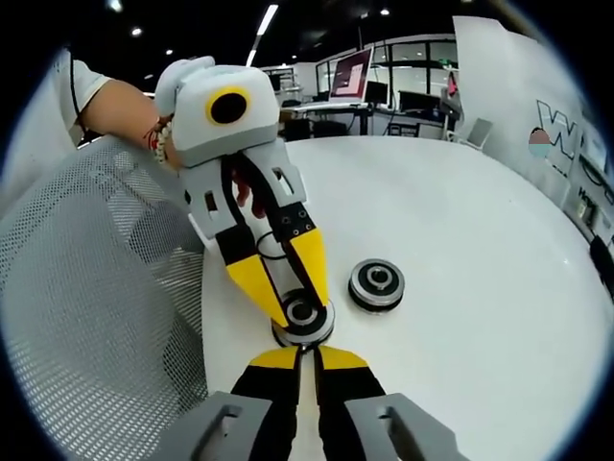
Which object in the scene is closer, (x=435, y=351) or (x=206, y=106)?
(x=206, y=106)

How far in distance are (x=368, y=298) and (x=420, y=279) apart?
64 mm

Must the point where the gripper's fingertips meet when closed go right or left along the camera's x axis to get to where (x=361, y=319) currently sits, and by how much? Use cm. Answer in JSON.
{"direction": "right", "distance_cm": 3.4}

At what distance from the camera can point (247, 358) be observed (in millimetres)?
119

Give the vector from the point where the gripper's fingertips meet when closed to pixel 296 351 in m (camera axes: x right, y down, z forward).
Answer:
(-0.011, -0.004, -0.023)

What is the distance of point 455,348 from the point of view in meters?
0.109

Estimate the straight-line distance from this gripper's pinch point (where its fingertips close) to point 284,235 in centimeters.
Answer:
7.1

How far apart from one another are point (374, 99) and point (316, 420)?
2871mm

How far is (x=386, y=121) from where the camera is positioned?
1618 millimetres

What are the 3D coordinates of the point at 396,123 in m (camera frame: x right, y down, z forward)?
(0.873, -1.227, 1.618)

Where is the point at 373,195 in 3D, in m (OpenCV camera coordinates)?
(0.091, -0.072, 0.271)

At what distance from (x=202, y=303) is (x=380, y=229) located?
0.192 m

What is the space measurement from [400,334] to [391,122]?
6.903 feet

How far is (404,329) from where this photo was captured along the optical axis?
128mm

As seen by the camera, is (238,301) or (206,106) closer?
(206,106)

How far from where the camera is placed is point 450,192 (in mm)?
287

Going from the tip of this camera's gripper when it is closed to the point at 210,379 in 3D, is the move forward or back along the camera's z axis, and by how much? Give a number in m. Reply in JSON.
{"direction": "back", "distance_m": 0.021}

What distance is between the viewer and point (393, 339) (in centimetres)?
12.4

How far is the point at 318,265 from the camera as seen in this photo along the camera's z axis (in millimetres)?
127

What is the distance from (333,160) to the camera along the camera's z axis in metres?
0.389

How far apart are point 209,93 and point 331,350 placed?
154 mm

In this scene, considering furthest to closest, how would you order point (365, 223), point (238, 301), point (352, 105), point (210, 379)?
point (352, 105)
point (365, 223)
point (238, 301)
point (210, 379)

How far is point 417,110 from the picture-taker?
1.681 m

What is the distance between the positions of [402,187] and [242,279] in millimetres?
283

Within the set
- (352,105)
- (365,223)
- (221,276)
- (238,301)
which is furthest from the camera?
(352,105)

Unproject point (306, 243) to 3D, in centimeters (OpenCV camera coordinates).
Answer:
(-0.1, -0.2, 12.8)

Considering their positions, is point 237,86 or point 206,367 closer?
point 237,86
